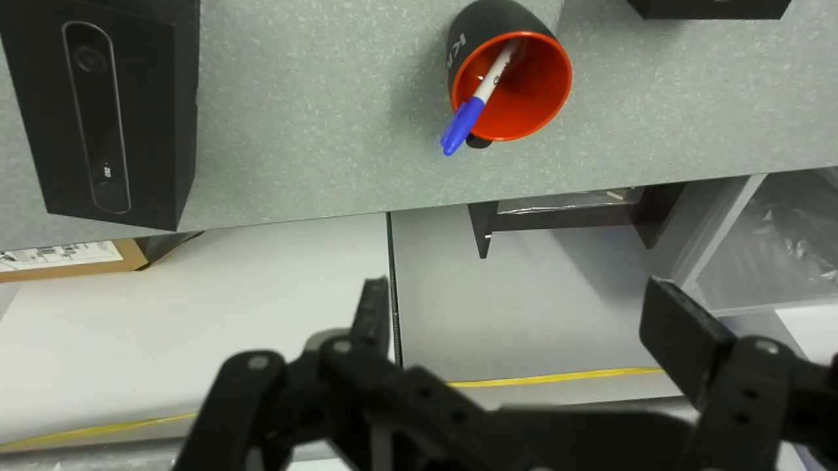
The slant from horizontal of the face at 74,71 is 1°.
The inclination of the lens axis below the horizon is 41°.
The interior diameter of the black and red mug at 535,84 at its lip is 8.4 cm.
